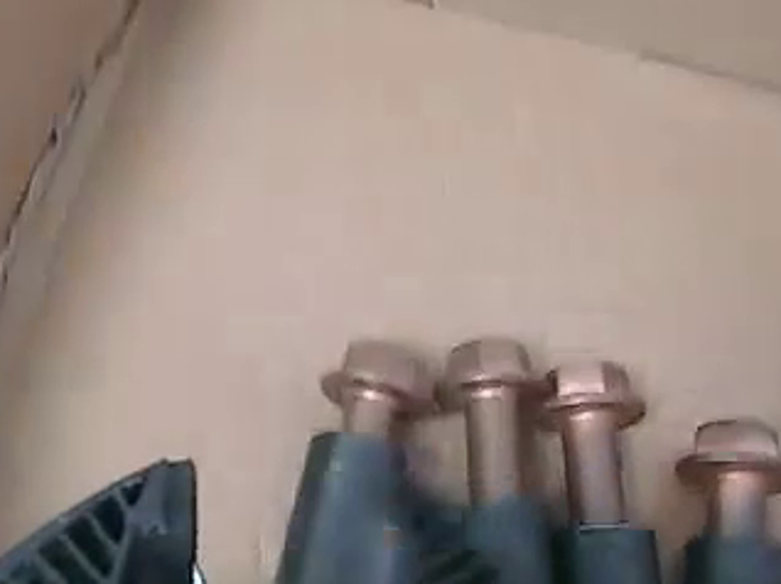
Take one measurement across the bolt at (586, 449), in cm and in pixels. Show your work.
True size ~ 2.9 cm
Endpoints: (575, 521), (601, 361)
Size in pixels = sqrt((601 - 575)**2 + (521 - 361)**2) = 162 px
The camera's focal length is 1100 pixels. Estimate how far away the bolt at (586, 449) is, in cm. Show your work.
Distance = focal length * true size / size in pixels = 1100 * 2.9 / 162 = 19.7 cm
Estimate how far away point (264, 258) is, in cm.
22.0
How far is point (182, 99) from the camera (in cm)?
23.4
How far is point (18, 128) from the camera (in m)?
0.21
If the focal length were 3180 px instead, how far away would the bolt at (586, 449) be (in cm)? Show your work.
Distance = focal length * true size / size in pixels = 3180 * 2.9 / 162 = 56.9 cm
